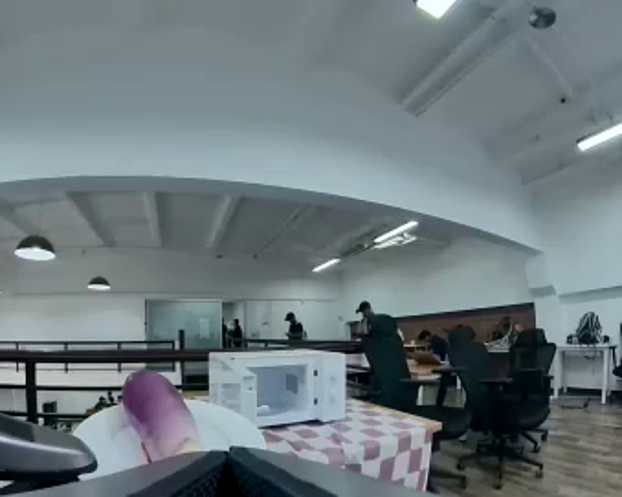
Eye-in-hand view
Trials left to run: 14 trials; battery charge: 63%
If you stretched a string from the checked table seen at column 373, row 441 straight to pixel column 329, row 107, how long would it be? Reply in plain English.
Around 2.69 m.
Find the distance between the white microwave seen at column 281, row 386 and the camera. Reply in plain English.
Maybe 1.08 m.
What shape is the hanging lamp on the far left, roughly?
A dome
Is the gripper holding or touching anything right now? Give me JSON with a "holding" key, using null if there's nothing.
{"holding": null}
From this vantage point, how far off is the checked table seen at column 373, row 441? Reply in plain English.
Its depth is about 0.74 m.
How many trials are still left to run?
There are 14 trials left to run.
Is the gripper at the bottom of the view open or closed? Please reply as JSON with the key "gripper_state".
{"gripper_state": "closed"}
